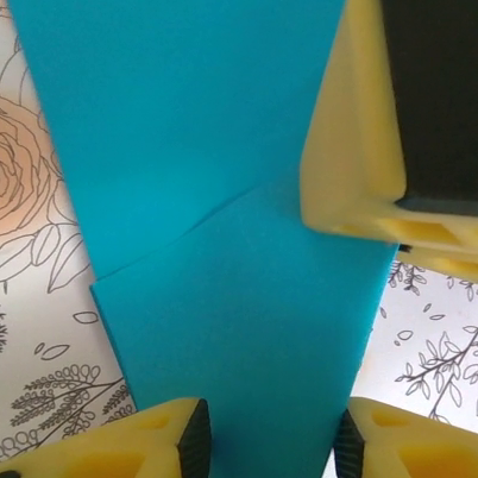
EE-frame vertical error the teal paper at <247, 315> (centimeters)	1.3 up
sideways alignment to the teal paper at <247, 315> (centimeters)	0.5 to the left
tool tip to the teal paper at <247, 315> along axis (centimeters)	1.7
